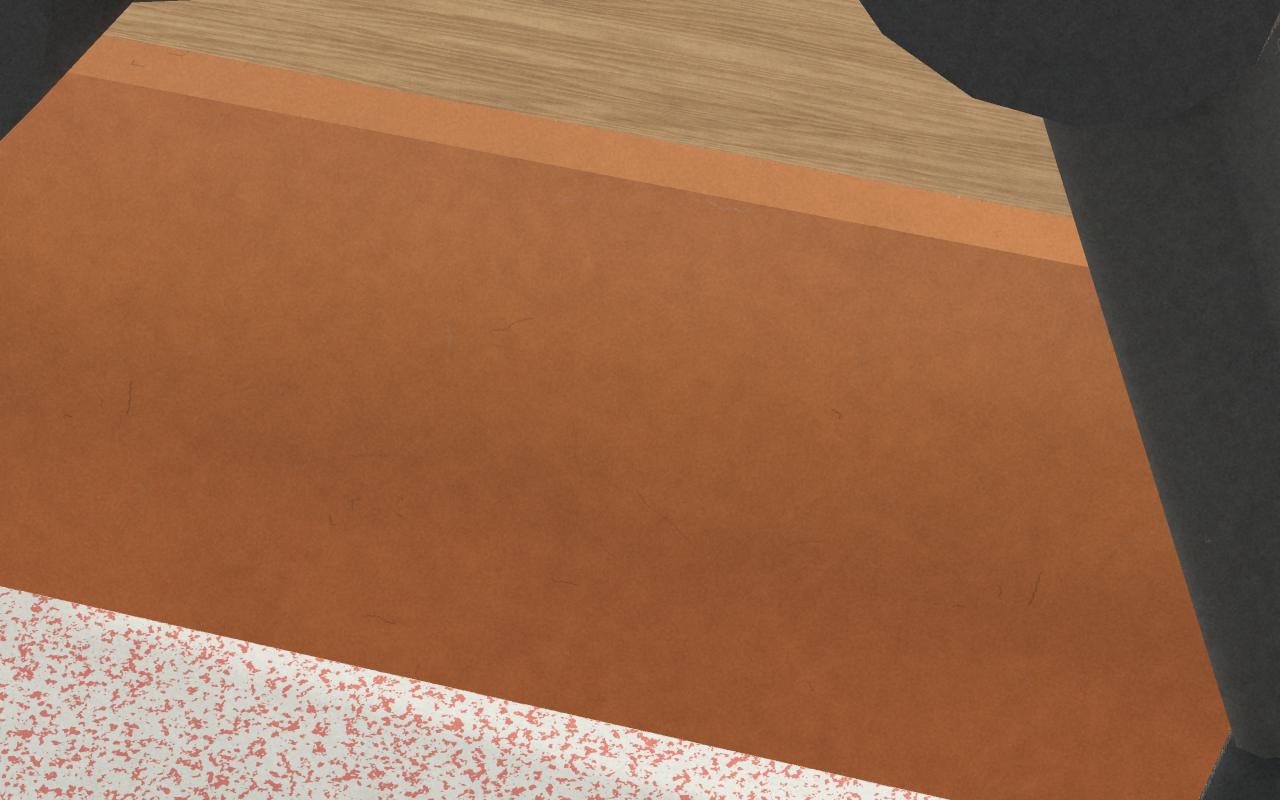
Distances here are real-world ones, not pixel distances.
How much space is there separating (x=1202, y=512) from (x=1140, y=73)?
0.428ft

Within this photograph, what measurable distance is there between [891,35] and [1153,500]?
1.257 ft

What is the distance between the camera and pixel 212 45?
2.718 meters

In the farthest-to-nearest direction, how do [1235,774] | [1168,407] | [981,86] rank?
[1235,774]
[1168,407]
[981,86]

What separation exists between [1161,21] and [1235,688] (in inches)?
7.87

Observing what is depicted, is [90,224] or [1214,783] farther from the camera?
[90,224]

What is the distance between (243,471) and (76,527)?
0.077 m

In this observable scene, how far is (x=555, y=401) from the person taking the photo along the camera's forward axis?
1139 mm

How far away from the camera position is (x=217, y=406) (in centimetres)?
118.6

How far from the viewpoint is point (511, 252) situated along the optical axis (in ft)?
3.618

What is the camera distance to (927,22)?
0.730 metres

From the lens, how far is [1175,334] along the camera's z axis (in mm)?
776

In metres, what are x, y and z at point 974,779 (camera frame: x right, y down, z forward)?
(0.108, 0.122, 1.195)

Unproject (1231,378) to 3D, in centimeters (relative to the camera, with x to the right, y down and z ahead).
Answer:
(12.4, -0.4, 77.6)

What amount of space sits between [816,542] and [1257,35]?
46.5cm

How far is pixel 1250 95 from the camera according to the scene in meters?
0.736

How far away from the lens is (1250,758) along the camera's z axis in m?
0.857

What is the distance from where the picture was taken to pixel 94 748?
41.72 inches

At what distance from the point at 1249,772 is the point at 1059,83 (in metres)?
0.203

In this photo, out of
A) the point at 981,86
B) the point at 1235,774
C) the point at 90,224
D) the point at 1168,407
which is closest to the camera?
the point at 981,86

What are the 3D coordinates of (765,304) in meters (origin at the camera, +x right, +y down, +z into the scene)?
(0.037, -0.028, 1.086)

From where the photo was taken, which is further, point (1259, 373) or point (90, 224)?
point (90, 224)

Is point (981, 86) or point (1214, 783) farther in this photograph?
point (1214, 783)
